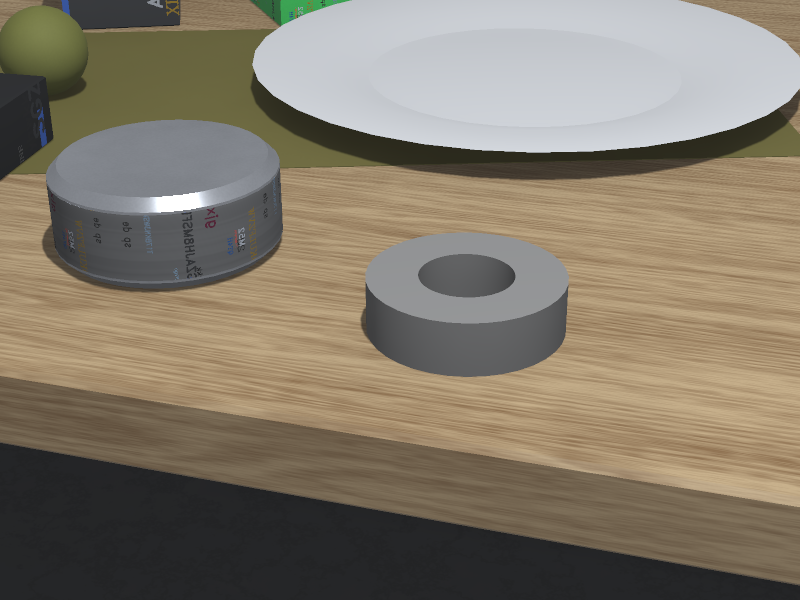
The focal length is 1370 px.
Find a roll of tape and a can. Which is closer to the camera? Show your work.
Roll of tape: at (466, 323), depth ≈ 41.9 cm
Can: at (165, 203), depth ≈ 46.7 cm
Depths: 41.9 < 46.7
Answer: roll of tape
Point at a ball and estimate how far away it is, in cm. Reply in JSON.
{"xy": [44, 47], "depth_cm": 64.0}
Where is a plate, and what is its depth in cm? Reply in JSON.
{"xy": [529, 71], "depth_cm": 68.3}
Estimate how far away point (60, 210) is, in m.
0.482
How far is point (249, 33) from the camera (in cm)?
75.8
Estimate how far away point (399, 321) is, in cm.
42.8
